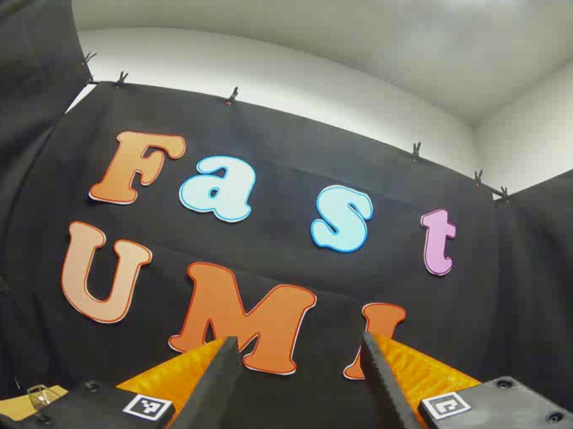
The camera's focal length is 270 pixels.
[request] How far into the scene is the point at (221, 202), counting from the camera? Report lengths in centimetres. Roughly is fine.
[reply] It's 78 cm away.
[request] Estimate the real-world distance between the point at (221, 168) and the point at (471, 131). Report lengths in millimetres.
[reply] The distance is about 2731 mm.
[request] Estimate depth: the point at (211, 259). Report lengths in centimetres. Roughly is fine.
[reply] Close to 70 cm.
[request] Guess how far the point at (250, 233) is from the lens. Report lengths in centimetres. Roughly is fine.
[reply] 75 cm from the camera.
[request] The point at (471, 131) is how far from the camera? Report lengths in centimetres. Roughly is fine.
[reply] Maybe 225 cm.
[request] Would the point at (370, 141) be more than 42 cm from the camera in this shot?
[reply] yes
